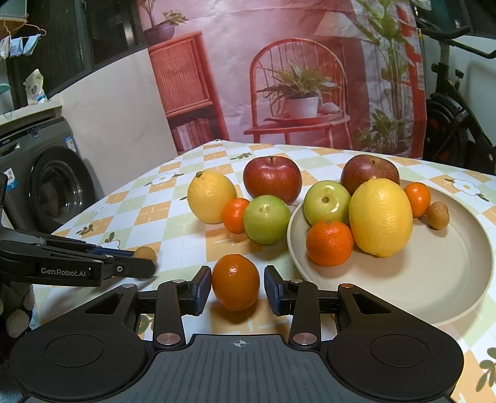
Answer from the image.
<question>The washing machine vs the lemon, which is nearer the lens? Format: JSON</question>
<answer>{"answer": "lemon"}</answer>
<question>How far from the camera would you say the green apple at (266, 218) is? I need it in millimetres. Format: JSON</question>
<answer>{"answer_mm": 194}</answer>
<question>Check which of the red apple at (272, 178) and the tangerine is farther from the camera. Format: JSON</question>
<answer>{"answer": "red apple"}</answer>
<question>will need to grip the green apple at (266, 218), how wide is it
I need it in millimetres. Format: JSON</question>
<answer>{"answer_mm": 41}</answer>
